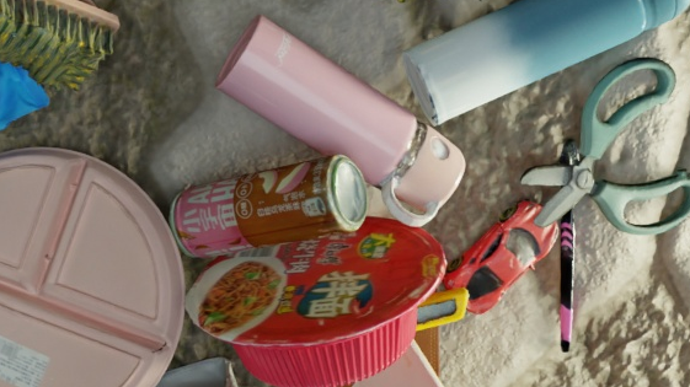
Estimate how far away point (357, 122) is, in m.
0.828
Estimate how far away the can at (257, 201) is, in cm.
84.8
